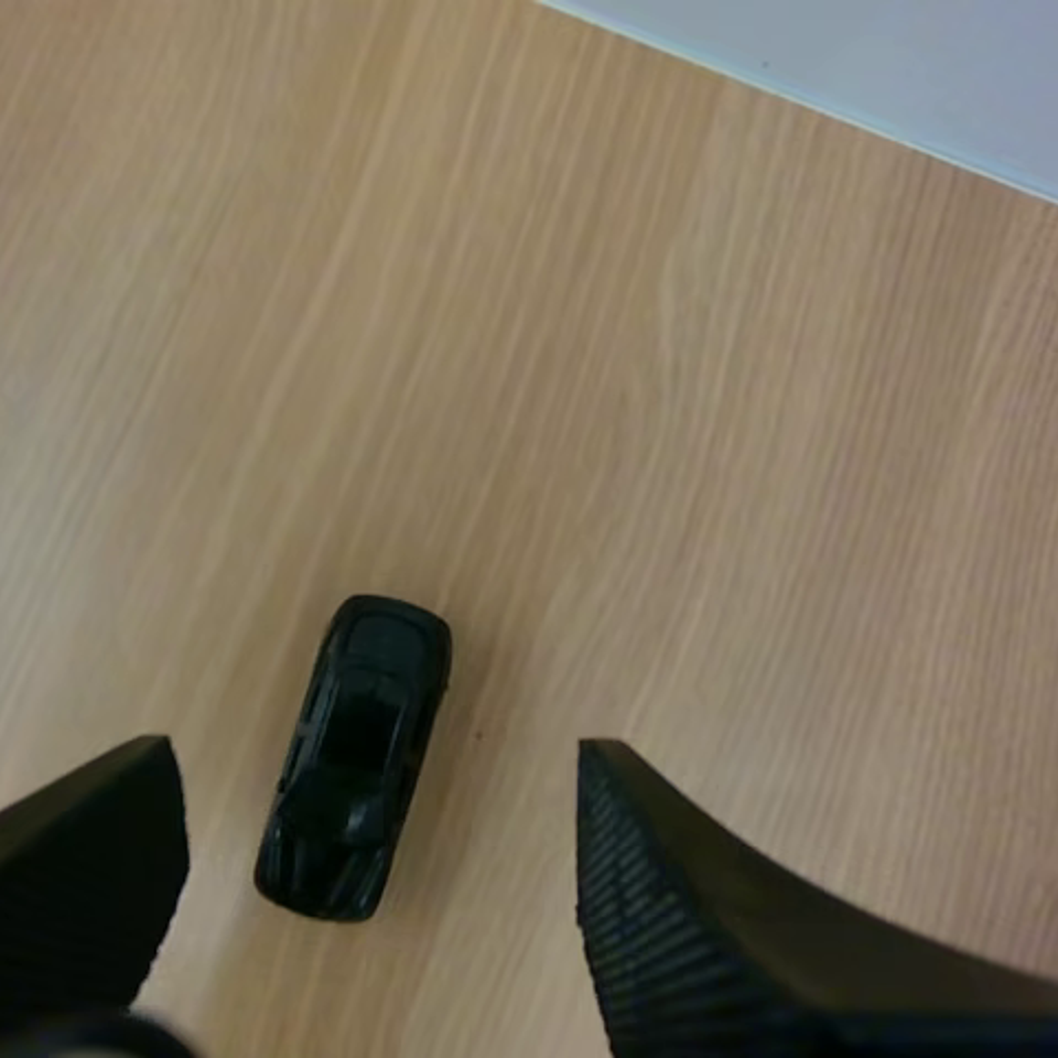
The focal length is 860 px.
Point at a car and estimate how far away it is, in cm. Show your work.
Position in the image: (355, 757)
Edge pixels: (306, 916), (403, 602)
Apparent span = sqrt((403 - 306)**2 + (916 - 602)**2) = 329 px
Physical span ~ 6.7 cm
Depth = focal length * physical span / apparent span = 860 * 6.7 / 329 = 17.5 cm
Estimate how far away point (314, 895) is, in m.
0.174
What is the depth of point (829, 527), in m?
0.210
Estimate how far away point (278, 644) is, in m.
0.196
